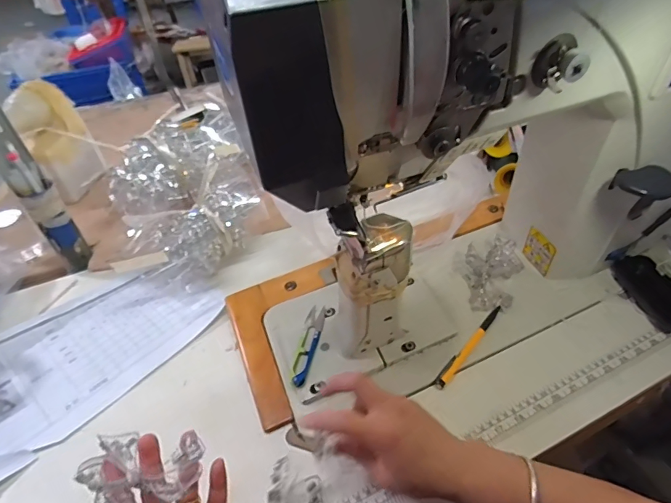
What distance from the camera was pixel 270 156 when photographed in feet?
0.913

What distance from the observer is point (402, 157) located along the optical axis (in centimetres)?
32.6

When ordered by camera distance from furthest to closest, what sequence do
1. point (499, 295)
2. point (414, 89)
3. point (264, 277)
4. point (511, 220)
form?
1. point (264, 277)
2. point (511, 220)
3. point (499, 295)
4. point (414, 89)

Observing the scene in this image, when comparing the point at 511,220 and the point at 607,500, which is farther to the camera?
the point at 511,220

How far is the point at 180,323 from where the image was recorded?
2.061 ft

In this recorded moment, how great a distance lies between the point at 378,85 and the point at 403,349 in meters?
0.343

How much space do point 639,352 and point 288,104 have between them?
0.495 metres

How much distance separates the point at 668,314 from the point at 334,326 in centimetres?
40.4

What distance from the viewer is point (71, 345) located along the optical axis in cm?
62.0

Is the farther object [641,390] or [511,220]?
[511,220]

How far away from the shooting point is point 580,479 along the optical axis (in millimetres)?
364

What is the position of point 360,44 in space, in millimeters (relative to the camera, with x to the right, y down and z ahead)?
(15, -120, 243)

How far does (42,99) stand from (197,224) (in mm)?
442

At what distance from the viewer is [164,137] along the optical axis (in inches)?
26.96

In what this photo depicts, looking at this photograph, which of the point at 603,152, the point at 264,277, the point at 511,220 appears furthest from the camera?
the point at 264,277

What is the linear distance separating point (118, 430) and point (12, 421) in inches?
4.91

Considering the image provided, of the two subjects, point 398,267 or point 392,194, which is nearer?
point 392,194

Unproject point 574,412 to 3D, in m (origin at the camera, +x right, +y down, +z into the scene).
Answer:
(0.252, 0.168, 0.456)

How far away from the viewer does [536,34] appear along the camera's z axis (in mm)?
269

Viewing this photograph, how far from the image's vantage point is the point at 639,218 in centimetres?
51.4

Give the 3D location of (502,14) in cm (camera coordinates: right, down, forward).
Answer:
(10.3, -14.6, 24.8)

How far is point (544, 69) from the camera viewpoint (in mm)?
283

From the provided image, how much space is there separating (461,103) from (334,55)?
10.1cm
